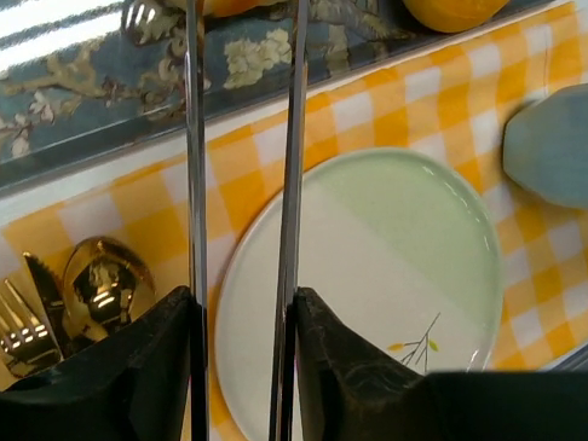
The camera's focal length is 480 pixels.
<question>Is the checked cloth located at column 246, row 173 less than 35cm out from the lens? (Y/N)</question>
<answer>Y</answer>
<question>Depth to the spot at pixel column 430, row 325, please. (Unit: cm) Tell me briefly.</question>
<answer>Estimated at 32.1cm.</answer>
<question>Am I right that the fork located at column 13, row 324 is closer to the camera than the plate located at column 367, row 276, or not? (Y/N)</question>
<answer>Y</answer>
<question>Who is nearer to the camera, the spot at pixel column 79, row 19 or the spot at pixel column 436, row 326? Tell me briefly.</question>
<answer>The nearer one is the spot at pixel column 79, row 19.</answer>
